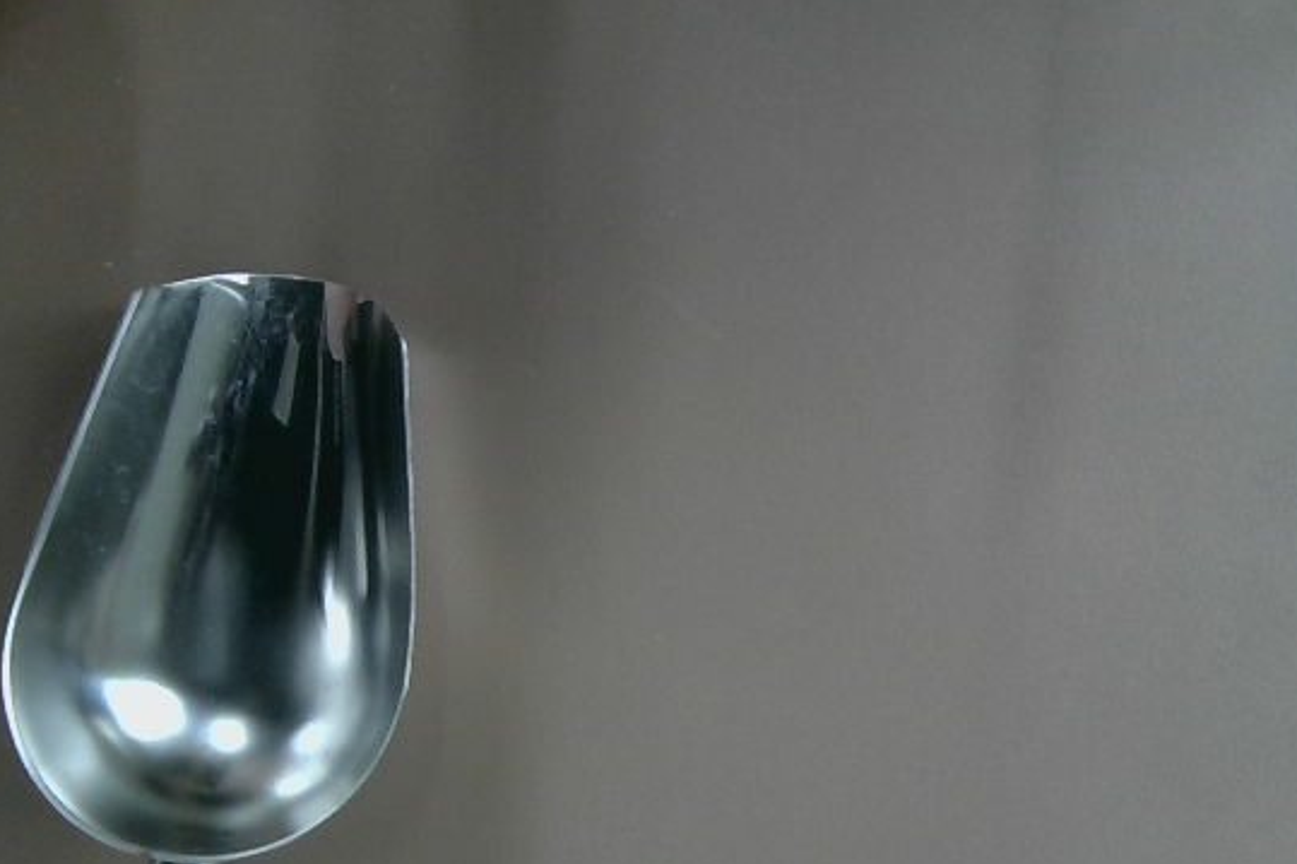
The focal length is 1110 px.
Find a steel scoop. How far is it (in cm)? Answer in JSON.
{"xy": [205, 655], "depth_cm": 27.8}
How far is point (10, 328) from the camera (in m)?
0.301
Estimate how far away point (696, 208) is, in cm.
29.9
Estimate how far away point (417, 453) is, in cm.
30.8
